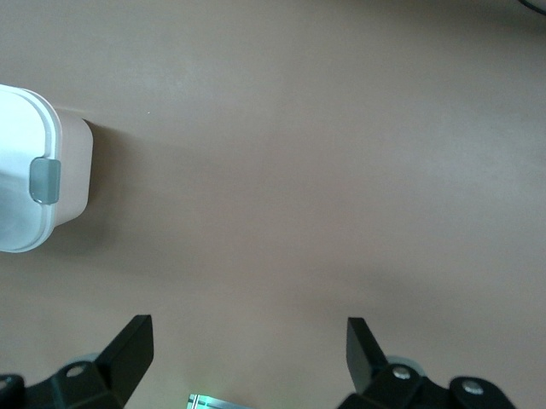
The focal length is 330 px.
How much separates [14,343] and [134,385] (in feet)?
2.48

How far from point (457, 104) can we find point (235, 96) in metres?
0.40

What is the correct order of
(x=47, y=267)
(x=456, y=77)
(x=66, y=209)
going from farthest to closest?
1. (x=47, y=267)
2. (x=456, y=77)
3. (x=66, y=209)

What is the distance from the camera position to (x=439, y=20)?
56.6 cm

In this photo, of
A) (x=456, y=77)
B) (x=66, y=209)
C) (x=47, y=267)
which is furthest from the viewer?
(x=47, y=267)

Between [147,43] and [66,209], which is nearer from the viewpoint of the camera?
[66,209]

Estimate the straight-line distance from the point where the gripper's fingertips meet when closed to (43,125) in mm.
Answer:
471

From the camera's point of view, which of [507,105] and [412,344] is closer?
[507,105]

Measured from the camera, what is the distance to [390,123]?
23.35 inches

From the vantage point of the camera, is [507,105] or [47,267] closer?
[507,105]

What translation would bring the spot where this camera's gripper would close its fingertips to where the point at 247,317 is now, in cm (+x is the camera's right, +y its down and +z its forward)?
(-4.3, 16.2, 49.0)

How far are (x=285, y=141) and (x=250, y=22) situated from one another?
0.706 ft

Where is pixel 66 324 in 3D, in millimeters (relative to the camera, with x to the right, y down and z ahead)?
(-423, 241, 665)

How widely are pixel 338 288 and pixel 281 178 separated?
9.48 inches

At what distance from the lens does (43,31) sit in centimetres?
58.1

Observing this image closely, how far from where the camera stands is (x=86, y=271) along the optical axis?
25.48 inches

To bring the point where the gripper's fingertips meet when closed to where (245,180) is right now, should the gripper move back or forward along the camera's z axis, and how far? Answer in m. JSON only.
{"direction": "forward", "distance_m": 0.450}

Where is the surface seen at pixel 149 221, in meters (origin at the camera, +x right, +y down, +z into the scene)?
(-0.240, 0.031, 0.630)

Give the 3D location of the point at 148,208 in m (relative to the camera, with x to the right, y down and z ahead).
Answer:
(-0.240, 0.005, 0.626)

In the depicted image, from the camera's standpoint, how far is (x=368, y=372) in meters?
0.12

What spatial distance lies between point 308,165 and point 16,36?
1.867ft

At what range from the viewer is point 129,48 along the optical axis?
583 millimetres

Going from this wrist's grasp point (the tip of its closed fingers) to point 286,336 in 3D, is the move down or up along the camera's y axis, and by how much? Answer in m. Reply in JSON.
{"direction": "down", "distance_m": 0.201}

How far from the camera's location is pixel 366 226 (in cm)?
62.2

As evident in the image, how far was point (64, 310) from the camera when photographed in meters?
0.66

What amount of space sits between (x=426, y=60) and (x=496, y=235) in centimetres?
35.0

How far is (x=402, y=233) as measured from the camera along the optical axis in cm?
62.2
